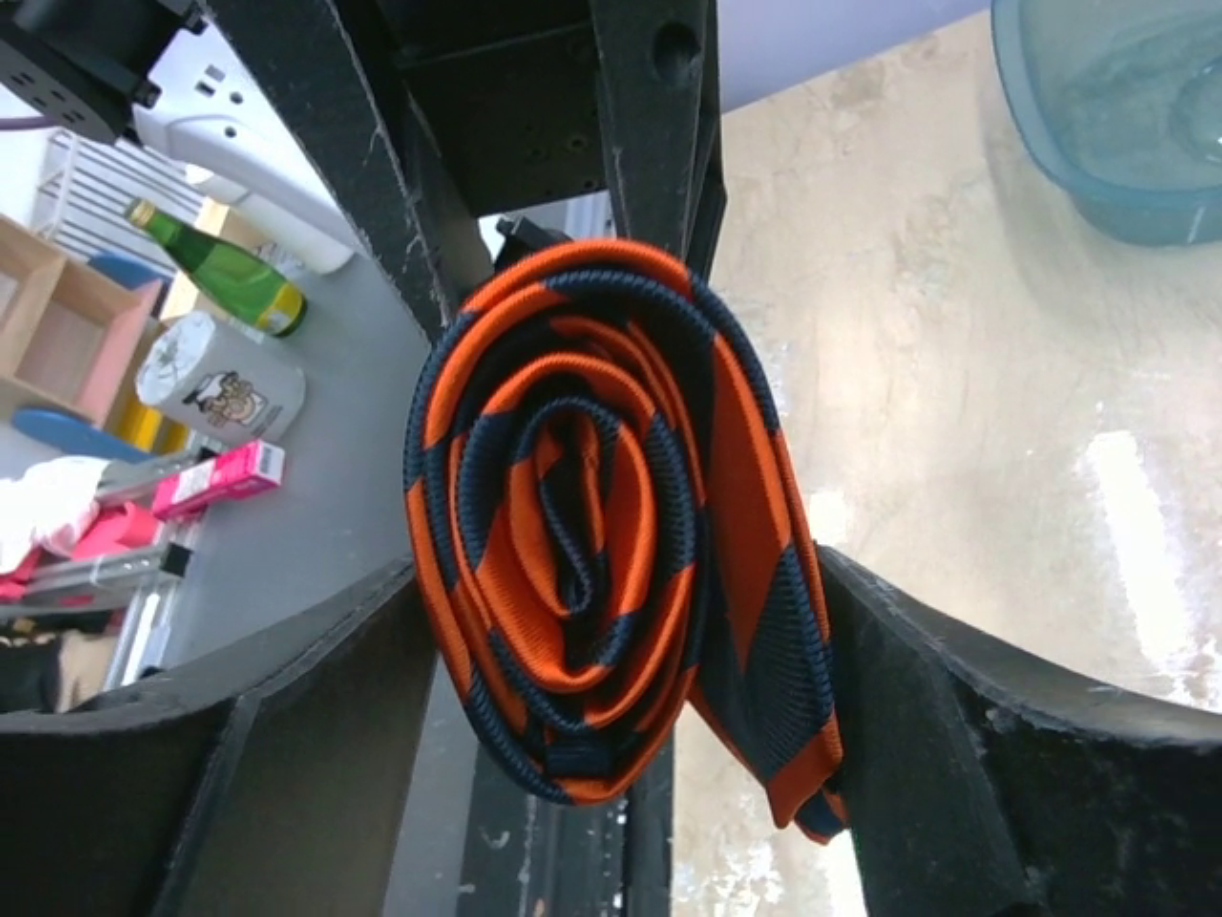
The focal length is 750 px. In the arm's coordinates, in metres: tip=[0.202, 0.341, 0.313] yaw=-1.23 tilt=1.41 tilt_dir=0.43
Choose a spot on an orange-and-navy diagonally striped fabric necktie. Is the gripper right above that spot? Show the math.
Orange-and-navy diagonally striped fabric necktie: at (617, 564)
Going straight down, the gripper lands at: (619, 560)
Error right in the image ~ 0.013 m
Error up in the image ~ -0.012 m
Image right, in the arm's axes = (cos(yaw), sin(yaw)) = (cos(-1.23), sin(-1.23)) = (0.334, -0.942)
Image up, in the arm's axes = (-sin(yaw), cos(yaw)) = (0.942, 0.334)
Move = error right * image right + error up * image up = 0.013 * (0.334, -0.942) + (-0.012) * (0.942, 0.334) = (-0.007, -0.016) m
Goal = tip + move = (0.202, 0.341) + (-0.007, -0.016) = (0.195, 0.325) m
Length of the move = sqrt((-0.007)**2 + (-0.016)**2) = 0.017 m
Lined up (within 0.02 m)? 0.017 < 0.02, so yes
